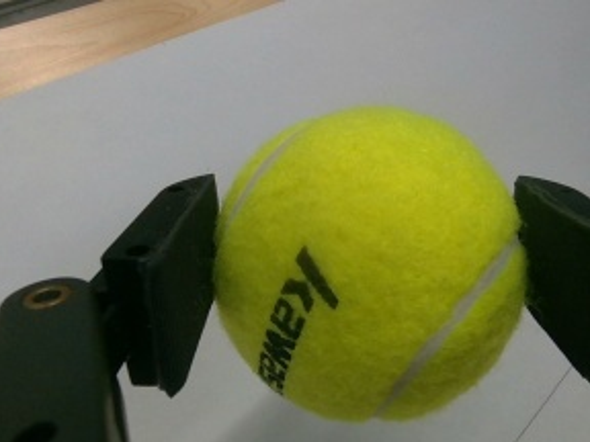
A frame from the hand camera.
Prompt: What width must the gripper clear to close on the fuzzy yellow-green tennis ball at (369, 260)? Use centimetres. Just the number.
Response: 5.3

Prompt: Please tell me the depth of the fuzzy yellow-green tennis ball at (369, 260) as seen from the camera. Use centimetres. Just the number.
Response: 6.1

